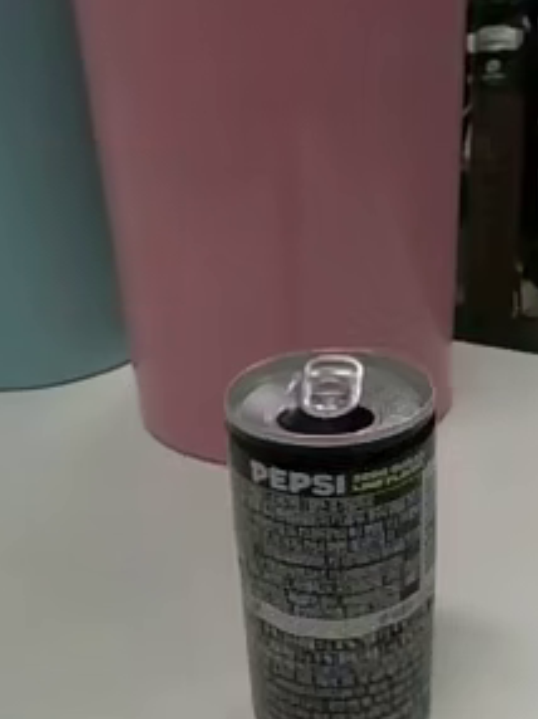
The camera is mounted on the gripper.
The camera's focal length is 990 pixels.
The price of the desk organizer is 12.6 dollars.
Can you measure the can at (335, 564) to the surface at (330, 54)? around 0.193 meters
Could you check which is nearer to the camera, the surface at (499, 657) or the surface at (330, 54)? the surface at (499, 657)
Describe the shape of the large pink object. It is roughly cylindrical, tapering slightly toward the bottom.
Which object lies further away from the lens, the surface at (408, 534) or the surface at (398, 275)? the surface at (398, 275)
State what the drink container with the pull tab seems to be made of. It seems to be made of metal.
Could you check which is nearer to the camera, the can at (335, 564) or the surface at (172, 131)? the can at (335, 564)
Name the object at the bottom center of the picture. An opened Pepsi can
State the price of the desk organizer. The desk organizer costs 12.6 dollars.
